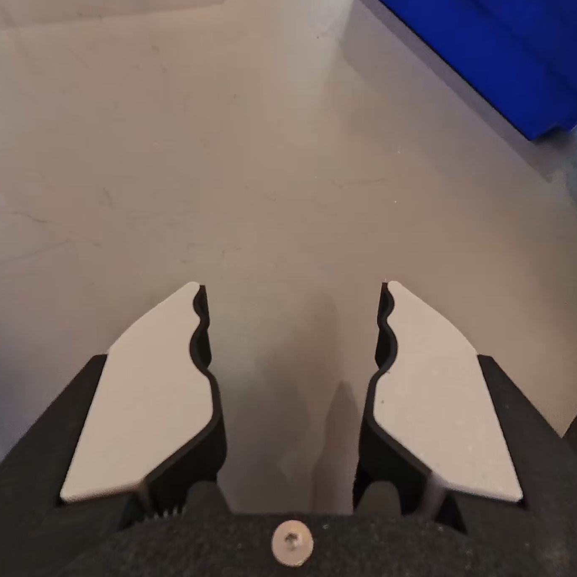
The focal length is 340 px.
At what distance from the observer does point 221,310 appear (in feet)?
0.596

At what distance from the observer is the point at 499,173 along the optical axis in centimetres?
29.7

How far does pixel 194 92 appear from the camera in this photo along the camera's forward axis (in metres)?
0.255

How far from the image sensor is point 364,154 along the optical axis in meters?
0.267

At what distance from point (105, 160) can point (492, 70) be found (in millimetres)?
351

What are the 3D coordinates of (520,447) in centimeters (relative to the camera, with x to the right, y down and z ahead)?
(4.6, 3.1, 6.3)

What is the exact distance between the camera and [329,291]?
0.663 feet

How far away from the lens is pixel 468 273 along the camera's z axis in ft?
0.769

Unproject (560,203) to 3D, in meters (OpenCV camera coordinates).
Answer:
(0.241, -0.074, 0.297)

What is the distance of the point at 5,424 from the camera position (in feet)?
0.453

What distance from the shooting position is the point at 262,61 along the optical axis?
11.46 inches

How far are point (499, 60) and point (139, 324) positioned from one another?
393 millimetres

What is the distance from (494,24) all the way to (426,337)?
36.1 cm

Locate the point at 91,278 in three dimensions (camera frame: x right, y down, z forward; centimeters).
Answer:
(-9.9, -0.4, 17.5)

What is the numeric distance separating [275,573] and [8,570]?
1.56 inches

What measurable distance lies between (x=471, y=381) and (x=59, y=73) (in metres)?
0.295

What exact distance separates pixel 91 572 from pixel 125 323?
0.444 feet

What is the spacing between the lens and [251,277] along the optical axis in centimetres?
19.5
